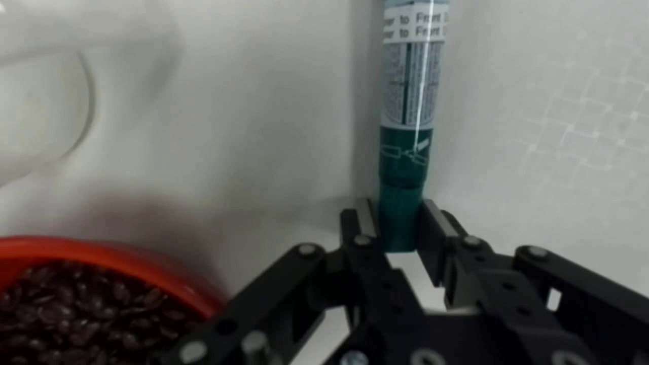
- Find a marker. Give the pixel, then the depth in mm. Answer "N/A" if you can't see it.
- (409,97), 133 mm
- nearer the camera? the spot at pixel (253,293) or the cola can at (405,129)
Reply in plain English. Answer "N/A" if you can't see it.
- N/A
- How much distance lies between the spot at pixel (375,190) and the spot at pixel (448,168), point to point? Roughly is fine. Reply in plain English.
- roughly 33 mm
